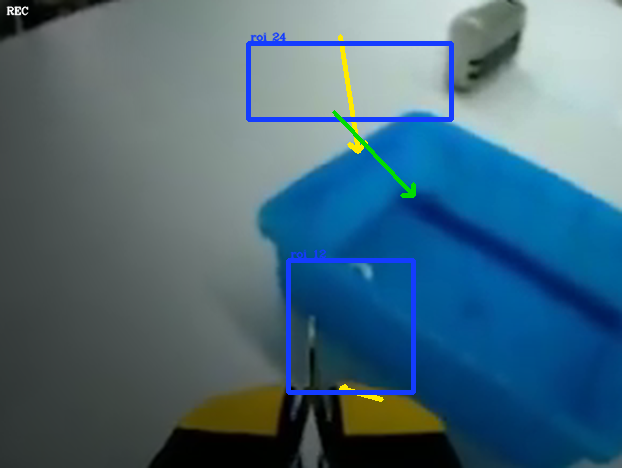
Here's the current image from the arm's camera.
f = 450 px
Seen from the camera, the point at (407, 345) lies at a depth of one hundred sixty-two millimetres.
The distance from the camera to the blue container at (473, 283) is two hundred twenty-five millimetres.
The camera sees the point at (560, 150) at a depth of three hundred eleven millimetres.
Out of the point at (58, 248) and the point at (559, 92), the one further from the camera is the point at (559, 92).
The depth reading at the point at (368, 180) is two hundred thirty-seven millimetres.
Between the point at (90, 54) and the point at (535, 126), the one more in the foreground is the point at (535, 126).
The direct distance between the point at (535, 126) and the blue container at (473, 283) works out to one hundred eighty-five millimetres.
